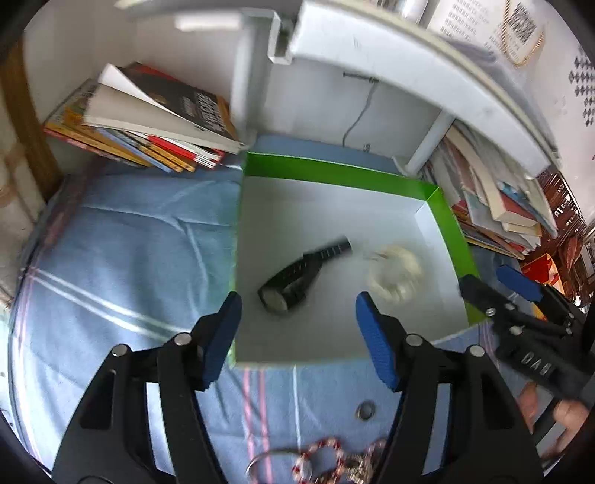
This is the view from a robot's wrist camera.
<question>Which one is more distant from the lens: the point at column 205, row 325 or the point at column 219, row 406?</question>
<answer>the point at column 219, row 406</answer>
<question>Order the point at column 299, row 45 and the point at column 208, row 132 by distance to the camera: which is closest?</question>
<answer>the point at column 299, row 45</answer>
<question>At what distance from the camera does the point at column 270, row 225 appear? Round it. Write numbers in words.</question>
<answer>twenty-six centimetres</answer>
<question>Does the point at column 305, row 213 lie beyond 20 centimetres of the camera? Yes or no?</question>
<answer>yes</answer>
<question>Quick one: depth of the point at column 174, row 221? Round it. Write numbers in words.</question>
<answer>twenty-five centimetres</answer>
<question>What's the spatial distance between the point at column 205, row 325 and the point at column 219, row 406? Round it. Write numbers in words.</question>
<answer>fifteen centimetres</answer>
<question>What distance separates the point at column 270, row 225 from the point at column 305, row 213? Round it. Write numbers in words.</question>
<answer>five centimetres</answer>
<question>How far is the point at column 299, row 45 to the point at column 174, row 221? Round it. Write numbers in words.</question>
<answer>twenty-four centimetres</answer>
